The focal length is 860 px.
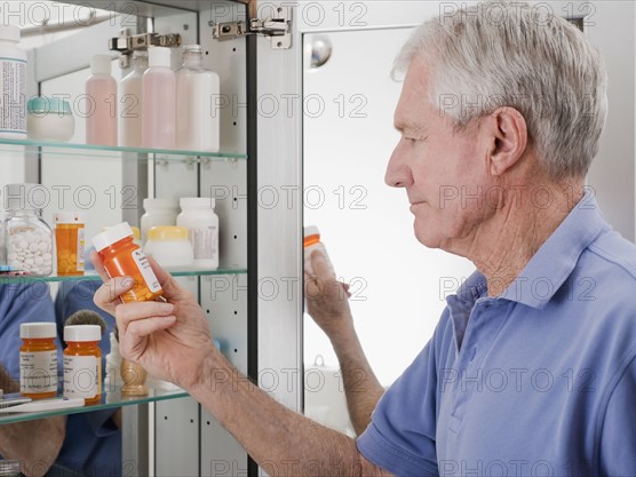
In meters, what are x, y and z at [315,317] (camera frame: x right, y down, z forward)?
(0.00, 0.11, 1.25)

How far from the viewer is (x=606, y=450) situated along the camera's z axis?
785 mm

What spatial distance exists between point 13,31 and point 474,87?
608 mm

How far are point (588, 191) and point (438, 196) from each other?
16 cm

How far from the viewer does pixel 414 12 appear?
1.15 metres

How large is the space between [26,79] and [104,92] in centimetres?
14

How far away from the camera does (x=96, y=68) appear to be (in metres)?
1.33

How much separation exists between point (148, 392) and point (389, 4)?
692 mm

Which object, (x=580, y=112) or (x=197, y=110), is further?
(x=197, y=110)

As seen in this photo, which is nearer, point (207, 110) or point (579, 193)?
point (579, 193)

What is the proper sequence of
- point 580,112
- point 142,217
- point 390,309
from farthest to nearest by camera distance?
point 142,217
point 390,309
point 580,112

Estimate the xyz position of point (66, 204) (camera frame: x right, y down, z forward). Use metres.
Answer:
(-0.39, -0.05, 1.36)

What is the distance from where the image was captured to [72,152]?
128cm

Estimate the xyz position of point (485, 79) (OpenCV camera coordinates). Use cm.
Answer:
(18, -17, 91)

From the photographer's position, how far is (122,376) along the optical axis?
1.35 meters

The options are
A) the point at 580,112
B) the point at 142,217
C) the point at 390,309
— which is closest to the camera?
the point at 580,112

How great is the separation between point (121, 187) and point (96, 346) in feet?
0.89

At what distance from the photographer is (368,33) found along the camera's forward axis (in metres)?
1.19

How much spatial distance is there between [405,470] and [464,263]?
282 millimetres

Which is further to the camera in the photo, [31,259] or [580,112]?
[31,259]

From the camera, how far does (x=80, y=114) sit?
52.2 inches

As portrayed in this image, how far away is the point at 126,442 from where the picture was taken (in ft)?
4.83

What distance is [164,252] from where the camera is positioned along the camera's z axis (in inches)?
52.7
